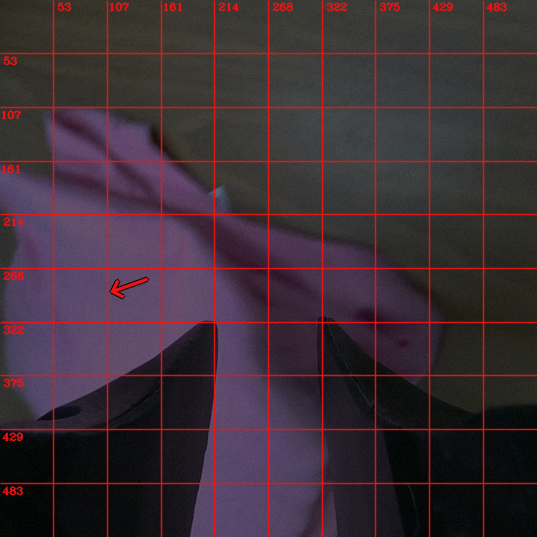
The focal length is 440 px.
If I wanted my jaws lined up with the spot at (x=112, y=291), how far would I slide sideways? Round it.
4 in left
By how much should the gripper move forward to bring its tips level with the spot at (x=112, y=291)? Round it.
3 in
